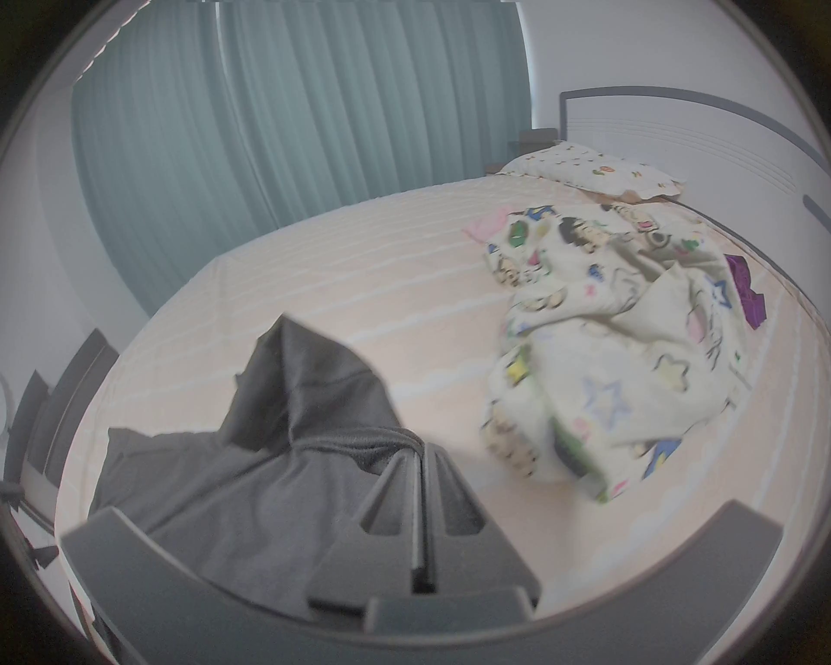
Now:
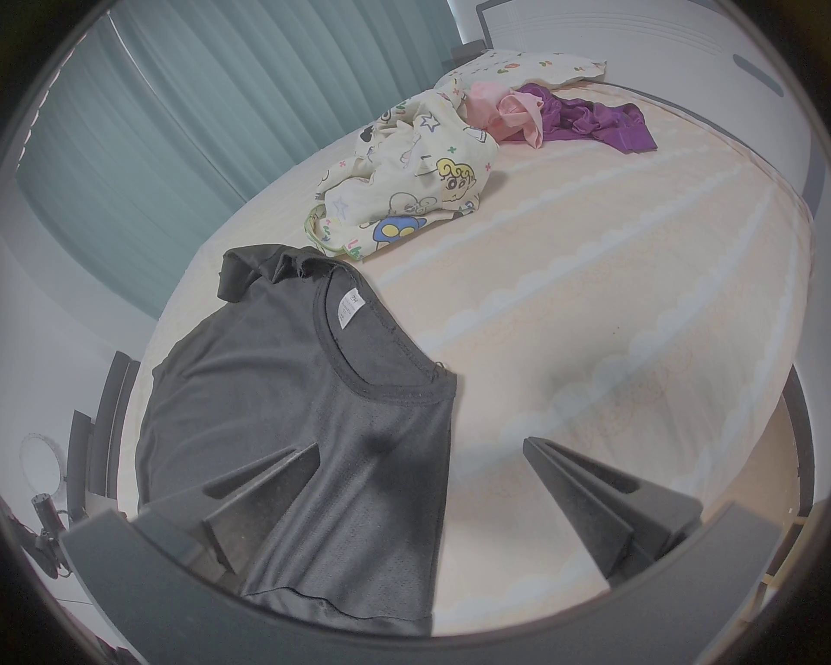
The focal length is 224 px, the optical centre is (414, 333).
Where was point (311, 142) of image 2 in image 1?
[363, 187]
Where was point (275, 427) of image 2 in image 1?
out of view
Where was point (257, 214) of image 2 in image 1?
[295, 252]
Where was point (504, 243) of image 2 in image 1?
[728, 477]
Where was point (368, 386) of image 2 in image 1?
out of view
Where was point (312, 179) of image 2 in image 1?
[381, 235]
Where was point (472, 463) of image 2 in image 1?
out of view
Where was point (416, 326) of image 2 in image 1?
out of view
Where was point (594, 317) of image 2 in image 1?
out of view
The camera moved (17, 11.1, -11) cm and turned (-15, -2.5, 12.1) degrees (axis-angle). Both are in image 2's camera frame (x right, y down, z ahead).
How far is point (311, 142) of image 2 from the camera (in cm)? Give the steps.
In image 1: (363, 187)
Lens distortion: too large to triangulate
Depth by eye: about 103.5 cm
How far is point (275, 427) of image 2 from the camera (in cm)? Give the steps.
In image 1: out of view, so can't triangulate
Depth by eye: about 15.1 cm
